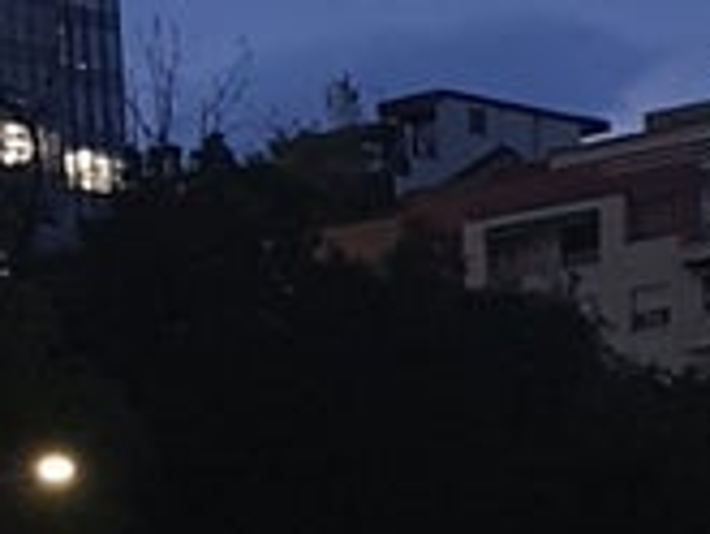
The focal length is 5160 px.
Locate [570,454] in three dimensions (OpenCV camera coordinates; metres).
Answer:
(3.11, 2.72, 75.48)

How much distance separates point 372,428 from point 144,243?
5.85 meters

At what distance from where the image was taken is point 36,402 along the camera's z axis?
6601 centimetres

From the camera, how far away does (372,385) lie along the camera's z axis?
75.7 metres

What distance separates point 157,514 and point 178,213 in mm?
6266

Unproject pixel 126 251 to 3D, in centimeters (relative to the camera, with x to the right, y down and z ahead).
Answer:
(-349, -23, 7925)

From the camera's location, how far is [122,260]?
79.2 metres

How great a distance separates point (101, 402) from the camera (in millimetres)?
69020

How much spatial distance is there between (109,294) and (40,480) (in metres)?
16.3

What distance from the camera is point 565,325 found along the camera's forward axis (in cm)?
7977

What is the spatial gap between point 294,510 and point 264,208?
253 inches

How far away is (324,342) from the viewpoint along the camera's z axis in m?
76.2

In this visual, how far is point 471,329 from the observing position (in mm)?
77504

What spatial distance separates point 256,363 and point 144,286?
132 inches

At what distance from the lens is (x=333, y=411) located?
75373 mm

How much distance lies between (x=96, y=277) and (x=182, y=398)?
12.1 ft

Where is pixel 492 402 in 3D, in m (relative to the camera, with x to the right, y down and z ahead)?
(2.02, 2.00, 76.46)

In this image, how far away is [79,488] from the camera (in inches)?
2618
